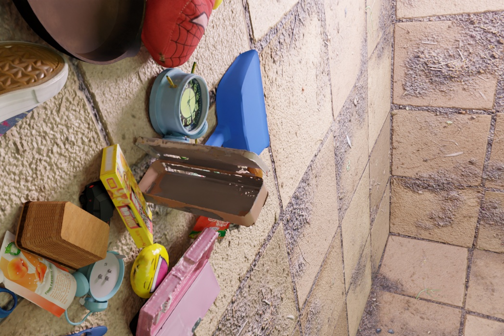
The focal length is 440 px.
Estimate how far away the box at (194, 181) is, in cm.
68.0
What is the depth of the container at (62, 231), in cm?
56.6
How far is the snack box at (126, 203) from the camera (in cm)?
66.8
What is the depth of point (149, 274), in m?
0.738
